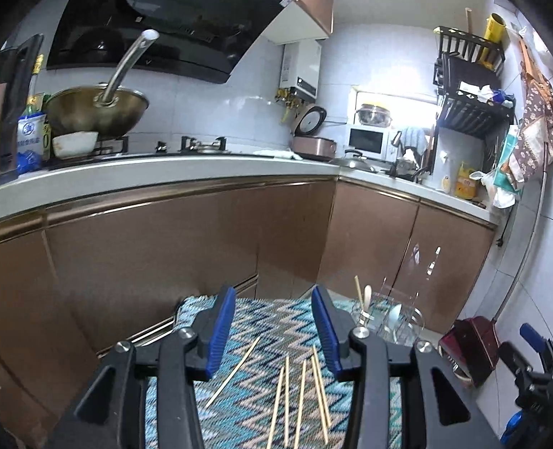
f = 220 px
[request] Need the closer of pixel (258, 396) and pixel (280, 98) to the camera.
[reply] pixel (258, 396)
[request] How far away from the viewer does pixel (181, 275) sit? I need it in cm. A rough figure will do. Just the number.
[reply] 47
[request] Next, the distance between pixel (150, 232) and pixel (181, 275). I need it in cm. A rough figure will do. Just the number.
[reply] 14
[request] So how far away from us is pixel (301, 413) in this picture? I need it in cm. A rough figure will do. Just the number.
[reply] 26
